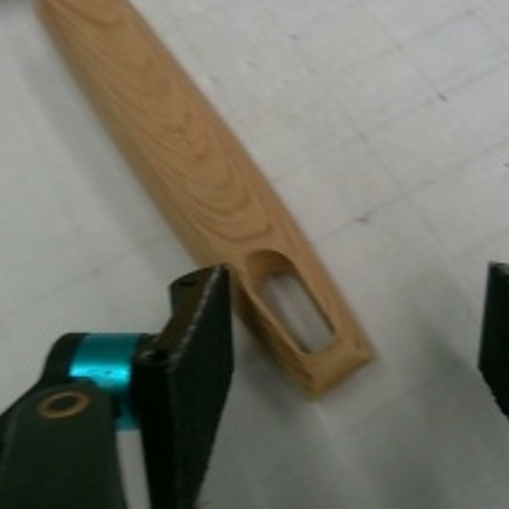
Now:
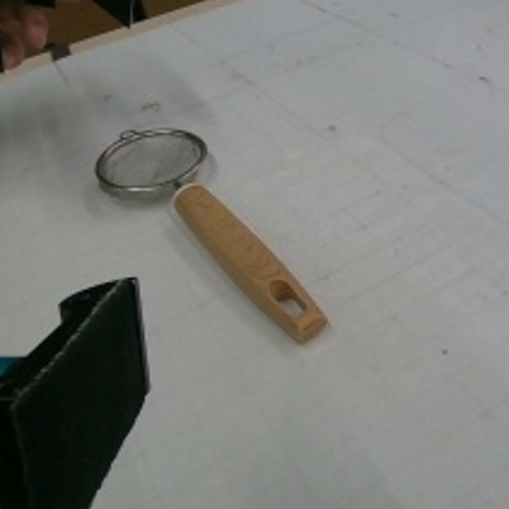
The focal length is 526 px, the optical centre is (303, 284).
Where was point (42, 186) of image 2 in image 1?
out of view
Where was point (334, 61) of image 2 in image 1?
out of view
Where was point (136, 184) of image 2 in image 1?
out of view
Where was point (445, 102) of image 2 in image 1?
out of view
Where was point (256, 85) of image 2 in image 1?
out of view
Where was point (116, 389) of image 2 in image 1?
on the gripper
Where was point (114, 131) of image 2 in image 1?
out of view
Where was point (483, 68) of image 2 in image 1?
out of view
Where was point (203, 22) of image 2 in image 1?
out of view
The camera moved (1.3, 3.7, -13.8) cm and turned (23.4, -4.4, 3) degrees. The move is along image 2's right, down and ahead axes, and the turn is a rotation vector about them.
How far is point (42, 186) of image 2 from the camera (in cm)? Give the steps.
Match in image 1: out of view, so can't triangulate
Depth by eye ≈ 34.9 cm
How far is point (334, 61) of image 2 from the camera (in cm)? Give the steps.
Match in image 1: out of view, so can't triangulate
Depth by eye ≈ 42.6 cm
